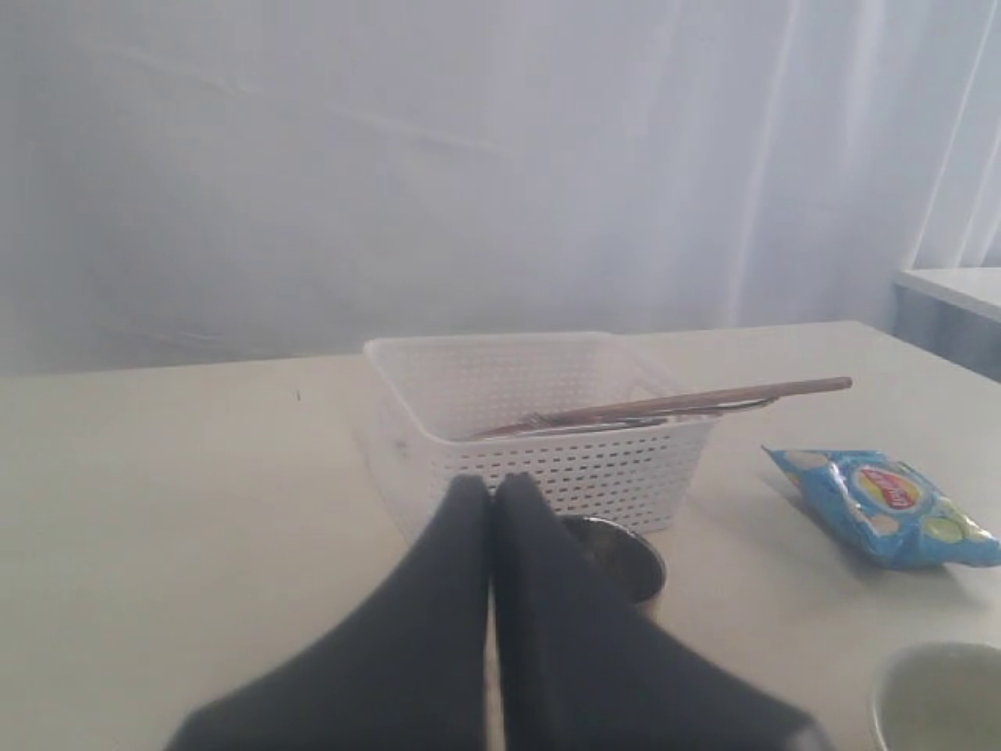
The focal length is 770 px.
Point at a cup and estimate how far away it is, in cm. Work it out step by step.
Location: (626, 556)
Edges: (588, 517), (660, 592)
Span in pixels = sqrt((660 - 588)**2 + (592 - 517)**2) = 104 px
Actual span ~ 5.3 cm
Distance from the camera = focal length * actual span / span in pixels = 770 * 5.3 / 104 = 39.2 cm
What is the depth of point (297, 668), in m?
0.063
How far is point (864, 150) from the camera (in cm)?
117.3
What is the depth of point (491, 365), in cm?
63.1
